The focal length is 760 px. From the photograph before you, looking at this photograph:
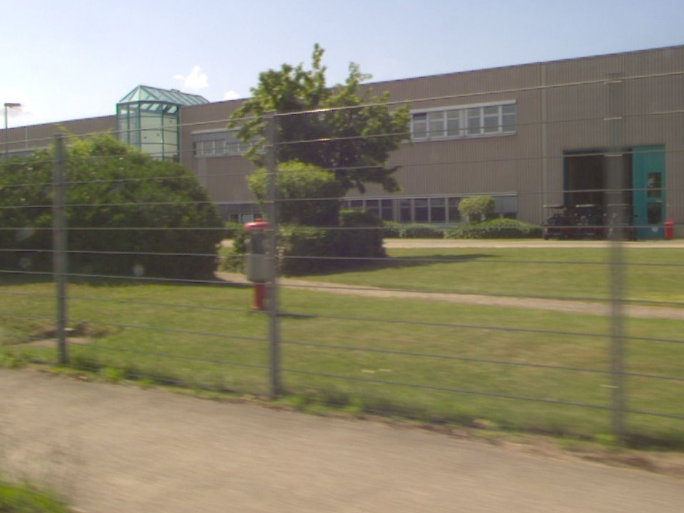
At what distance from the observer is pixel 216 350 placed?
7768 millimetres

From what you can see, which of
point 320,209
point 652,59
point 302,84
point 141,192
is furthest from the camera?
point 652,59

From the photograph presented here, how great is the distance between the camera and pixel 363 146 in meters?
21.4

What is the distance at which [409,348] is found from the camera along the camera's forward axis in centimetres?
688

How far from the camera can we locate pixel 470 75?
1853 inches

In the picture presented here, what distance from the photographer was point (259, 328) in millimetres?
8738

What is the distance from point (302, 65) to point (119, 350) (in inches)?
507

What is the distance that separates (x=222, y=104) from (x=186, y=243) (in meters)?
47.5

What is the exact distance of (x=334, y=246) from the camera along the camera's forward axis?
17.2 m

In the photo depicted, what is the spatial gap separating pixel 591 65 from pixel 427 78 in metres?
10.6

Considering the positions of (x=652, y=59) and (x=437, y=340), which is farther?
(x=652, y=59)

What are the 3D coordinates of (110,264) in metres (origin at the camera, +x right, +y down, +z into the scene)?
(-3.81, 0.12, 12.67)

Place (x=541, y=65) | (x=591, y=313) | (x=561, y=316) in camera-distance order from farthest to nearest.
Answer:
(x=541, y=65) → (x=591, y=313) → (x=561, y=316)

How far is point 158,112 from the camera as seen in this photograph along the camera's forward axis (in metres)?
65.4

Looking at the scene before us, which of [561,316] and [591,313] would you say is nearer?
[561,316]

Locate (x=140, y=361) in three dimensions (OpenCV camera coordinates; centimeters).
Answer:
(-185, 93, 711)

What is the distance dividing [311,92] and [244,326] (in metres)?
11.1

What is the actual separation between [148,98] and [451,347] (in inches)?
2236

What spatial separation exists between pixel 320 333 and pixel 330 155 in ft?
43.9

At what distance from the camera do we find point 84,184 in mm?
12964

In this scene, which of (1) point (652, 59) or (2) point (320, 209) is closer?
(2) point (320, 209)

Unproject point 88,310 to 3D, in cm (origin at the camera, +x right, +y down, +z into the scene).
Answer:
(-336, 67, 1027)

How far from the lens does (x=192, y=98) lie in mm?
64567
